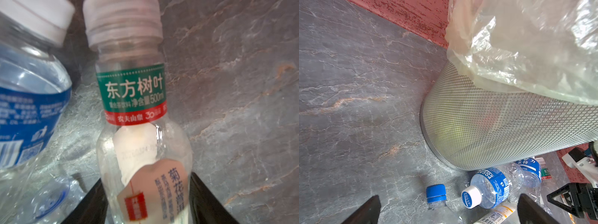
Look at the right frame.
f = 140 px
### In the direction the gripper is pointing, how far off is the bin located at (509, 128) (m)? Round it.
Roughly 0.09 m

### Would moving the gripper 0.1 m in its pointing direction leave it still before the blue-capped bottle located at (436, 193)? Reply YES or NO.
NO

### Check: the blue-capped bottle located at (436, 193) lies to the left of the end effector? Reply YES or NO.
YES

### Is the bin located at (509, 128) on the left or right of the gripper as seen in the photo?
Right

